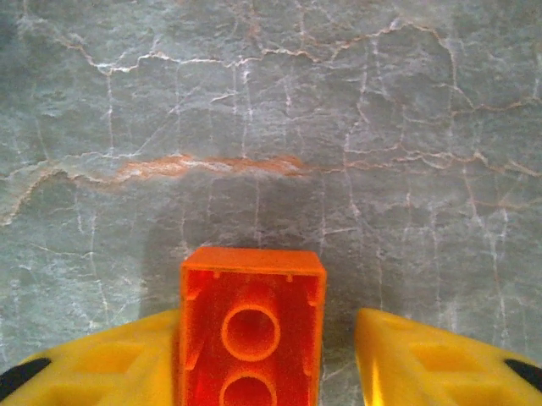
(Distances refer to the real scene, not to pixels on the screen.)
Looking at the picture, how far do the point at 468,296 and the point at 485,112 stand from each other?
0.174 feet

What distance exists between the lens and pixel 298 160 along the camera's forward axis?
0.308ft

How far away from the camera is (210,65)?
0.093 metres

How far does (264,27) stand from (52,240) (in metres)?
0.086

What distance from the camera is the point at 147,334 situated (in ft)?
0.244

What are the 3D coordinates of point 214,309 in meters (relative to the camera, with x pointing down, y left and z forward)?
(0.028, 0.015, 0.084)

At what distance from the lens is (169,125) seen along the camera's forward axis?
9.3 cm

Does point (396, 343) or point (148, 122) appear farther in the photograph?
point (148, 122)

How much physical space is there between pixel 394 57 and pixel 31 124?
0.105 metres

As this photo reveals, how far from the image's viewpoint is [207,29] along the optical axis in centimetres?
9.2

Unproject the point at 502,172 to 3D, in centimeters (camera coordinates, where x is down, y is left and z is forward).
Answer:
(-0.8, -6.5, 9.4)

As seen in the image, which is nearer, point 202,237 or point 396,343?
point 396,343

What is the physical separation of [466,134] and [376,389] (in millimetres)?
72

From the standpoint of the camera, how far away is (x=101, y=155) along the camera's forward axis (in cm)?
9.4

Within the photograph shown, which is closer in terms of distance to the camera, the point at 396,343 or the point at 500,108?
the point at 396,343

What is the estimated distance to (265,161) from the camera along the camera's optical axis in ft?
0.308

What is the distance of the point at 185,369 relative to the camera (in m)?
0.074

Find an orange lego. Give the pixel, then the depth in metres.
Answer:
[251,334], 0.079 metres
